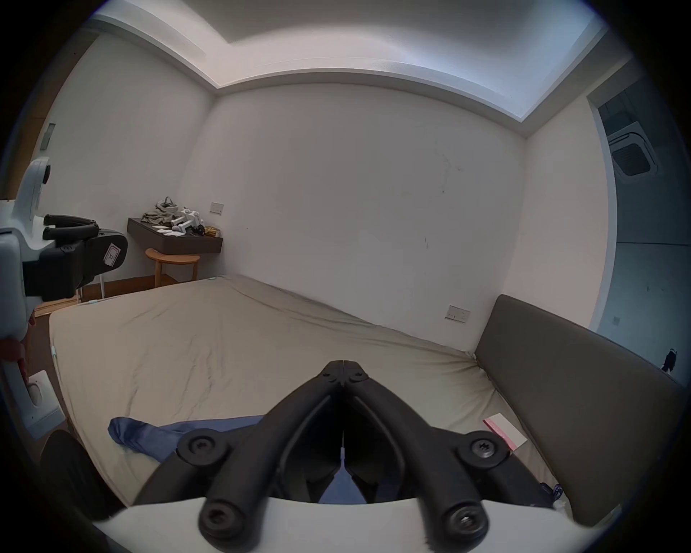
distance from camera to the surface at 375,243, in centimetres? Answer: 137.3 centimetres from the camera.
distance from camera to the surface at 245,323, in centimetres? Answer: 90.9 centimetres from the camera.
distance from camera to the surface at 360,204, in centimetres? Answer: 136.0 centimetres from the camera.
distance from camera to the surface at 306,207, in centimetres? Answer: 143.7 centimetres from the camera.
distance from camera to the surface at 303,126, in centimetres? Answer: 136.5 centimetres from the camera.
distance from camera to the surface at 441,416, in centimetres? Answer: 61.2 centimetres from the camera.
